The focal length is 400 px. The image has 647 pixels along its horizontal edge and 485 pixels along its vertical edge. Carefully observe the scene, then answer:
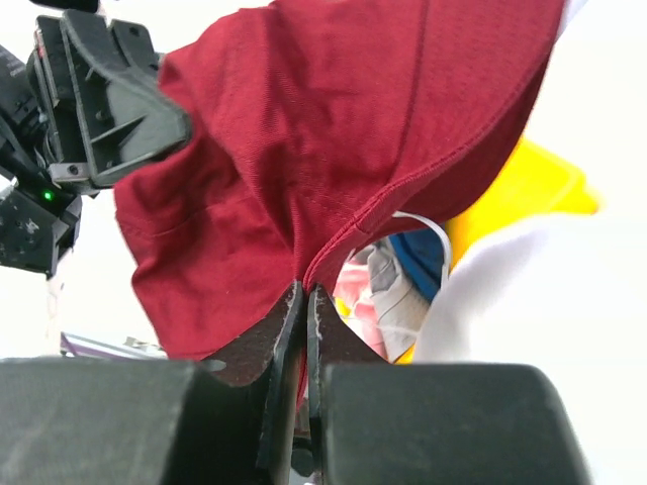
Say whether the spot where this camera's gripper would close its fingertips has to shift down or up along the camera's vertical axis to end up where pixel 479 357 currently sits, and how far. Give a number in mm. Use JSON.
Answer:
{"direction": "down", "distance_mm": 36}

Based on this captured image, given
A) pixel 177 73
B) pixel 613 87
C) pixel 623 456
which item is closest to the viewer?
pixel 623 456

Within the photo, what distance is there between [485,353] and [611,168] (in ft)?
1.148

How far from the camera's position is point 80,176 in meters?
0.232

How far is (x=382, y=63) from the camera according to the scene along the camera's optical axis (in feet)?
0.553

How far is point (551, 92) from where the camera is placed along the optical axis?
0.536 meters

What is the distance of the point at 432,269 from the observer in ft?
1.669

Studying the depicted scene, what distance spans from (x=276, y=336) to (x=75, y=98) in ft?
0.732

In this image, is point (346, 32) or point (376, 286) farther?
point (376, 286)

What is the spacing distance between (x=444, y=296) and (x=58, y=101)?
0.255 m

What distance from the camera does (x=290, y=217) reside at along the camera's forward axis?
0.563 feet

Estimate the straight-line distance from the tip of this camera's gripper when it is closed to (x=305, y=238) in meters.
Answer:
0.022

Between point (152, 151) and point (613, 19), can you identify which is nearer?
point (152, 151)

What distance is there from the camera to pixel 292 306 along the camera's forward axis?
115 mm

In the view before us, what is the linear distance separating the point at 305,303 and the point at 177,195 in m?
0.112

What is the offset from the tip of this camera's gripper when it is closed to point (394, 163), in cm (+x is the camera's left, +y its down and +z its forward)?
(-3.6, -5.3, 1.8)

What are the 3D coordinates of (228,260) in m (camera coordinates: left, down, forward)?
(0.049, 0.006, 0.204)

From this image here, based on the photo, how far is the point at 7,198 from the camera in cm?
29.5

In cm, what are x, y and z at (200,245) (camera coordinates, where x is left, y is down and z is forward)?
(6.6, -0.2, 21.1)

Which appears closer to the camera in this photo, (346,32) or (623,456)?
(623,456)

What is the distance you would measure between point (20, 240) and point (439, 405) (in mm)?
379

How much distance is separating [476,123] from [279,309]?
0.104 m

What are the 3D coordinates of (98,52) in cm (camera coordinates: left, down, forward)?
(12.9, -11.2, 22.4)

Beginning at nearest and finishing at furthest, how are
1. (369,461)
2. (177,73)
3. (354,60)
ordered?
(369,461)
(354,60)
(177,73)

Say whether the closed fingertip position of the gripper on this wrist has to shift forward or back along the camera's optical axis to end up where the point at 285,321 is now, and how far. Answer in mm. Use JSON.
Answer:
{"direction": "back", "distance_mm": 47}

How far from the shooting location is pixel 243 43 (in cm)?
17.5

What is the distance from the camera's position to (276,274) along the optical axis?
19.2 cm
